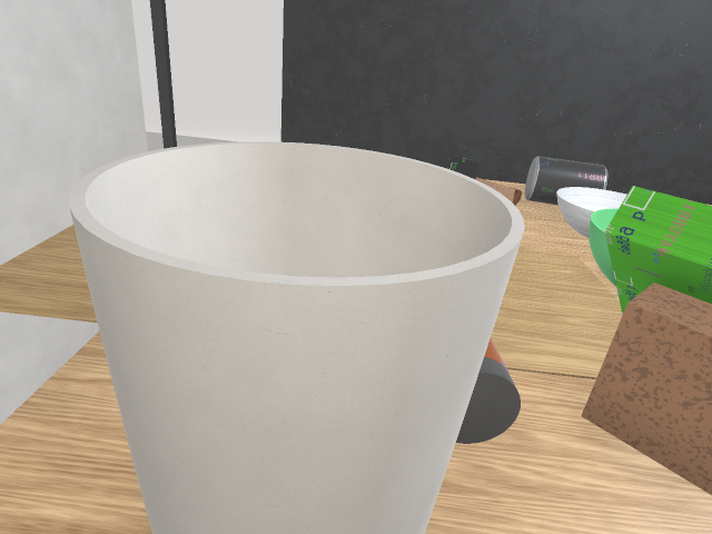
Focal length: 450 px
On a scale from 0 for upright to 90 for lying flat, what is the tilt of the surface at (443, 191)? 2°.
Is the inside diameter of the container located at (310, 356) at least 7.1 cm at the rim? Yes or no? Yes.
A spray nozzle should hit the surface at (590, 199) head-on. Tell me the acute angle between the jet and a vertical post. 62°.
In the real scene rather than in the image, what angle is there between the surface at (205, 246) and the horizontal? 88°.
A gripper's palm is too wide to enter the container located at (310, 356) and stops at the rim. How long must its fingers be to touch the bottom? 16.7 cm.
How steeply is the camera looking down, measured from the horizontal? 26°.
